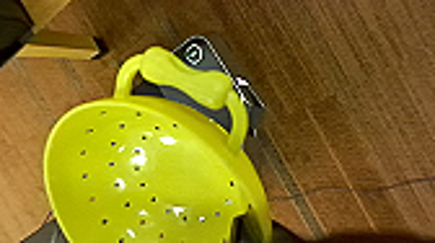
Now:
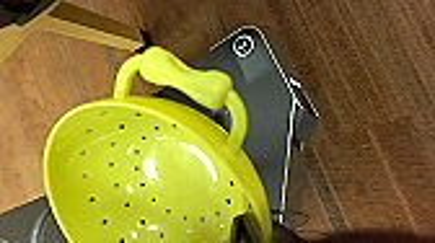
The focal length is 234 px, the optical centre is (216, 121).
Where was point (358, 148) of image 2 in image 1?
[300, 125]
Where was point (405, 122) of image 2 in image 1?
[332, 100]
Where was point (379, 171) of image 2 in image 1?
[317, 142]
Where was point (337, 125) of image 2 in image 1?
[283, 108]
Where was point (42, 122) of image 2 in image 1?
[1, 138]
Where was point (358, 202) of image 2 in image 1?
[305, 169]
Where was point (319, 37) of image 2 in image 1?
[259, 34]
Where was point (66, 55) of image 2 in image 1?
[14, 67]
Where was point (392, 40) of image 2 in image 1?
[316, 33]
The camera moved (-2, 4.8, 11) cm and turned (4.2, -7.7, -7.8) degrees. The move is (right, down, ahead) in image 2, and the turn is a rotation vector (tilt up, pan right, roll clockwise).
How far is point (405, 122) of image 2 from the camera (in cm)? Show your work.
In image 1: (332, 100)
Lens distortion: small
Corrected for the turn = (332, 100) rotated by (-4.2, 7.7, 7.8) degrees = (375, 136)
Shift in x = 375 − 405 = -30 px
Pixels from centre = 375 − 216 = 159 px
Depth = (focal length × move right − pixels from centre × move ahead) ÷ shift = (234 × (-2) − 159 × 11) ÷ (-30) = (-468 − 1749) ÷ (-30) = -2217 ÷ (-30) = 73.9 cm
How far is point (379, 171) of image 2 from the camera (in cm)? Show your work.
In image 1: (317, 142)
Lens distortion: small
Corrected for the turn = (317, 142) rotated by (-4.2, 7.7, 7.8) degrees = (353, 179)
Shift in x = 353 − 379 = -26 px
Pixels from centre = 353 − 216 = 137 px
Depth = (focal length × move right − pixels from centre × move ahead) ÷ shift = (234 × (-2) − 137 × 11) ÷ (-26) = (-468 − 1507) ÷ (-26) = -1975 ÷ (-26) = 76.0 cm
